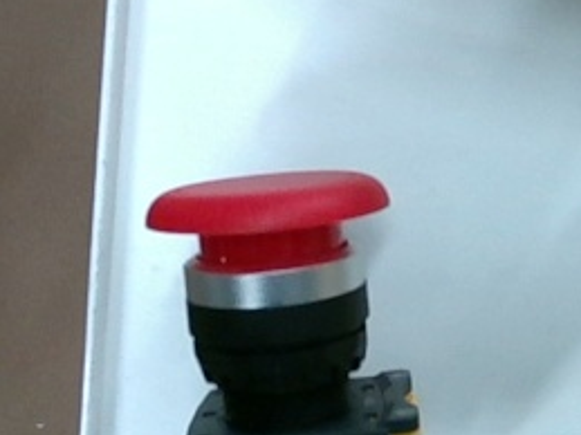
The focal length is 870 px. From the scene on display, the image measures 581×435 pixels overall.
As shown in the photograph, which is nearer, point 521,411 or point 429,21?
point 429,21

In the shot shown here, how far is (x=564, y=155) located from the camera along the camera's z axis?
0.645ft

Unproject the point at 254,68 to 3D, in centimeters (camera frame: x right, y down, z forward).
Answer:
(-0.8, -3.6, 20.9)

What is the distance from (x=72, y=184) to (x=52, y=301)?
0.047m

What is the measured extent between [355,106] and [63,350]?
196 millimetres

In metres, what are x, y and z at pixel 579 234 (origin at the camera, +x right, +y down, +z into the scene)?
(0.076, 0.004, 0.222)

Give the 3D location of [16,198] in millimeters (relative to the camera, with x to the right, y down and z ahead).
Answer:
(-103, -7, 338)

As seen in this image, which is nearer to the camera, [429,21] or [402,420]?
[402,420]

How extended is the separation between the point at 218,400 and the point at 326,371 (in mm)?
25

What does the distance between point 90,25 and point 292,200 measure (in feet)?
0.685

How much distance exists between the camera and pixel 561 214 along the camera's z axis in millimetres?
218

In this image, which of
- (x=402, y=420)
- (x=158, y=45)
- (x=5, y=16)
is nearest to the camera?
(x=402, y=420)

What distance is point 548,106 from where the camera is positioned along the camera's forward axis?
190 millimetres

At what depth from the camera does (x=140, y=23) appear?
0.195m

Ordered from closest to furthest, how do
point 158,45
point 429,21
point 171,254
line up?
point 429,21 → point 158,45 → point 171,254

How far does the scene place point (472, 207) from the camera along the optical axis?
0.734 ft

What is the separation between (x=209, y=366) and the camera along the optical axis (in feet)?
0.482

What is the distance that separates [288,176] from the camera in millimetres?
158

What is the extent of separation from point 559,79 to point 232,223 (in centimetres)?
8.9

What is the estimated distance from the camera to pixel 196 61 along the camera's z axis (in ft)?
0.696

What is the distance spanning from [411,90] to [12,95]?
190 millimetres

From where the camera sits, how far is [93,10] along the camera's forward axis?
323 mm

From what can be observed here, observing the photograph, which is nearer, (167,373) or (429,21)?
(429,21)
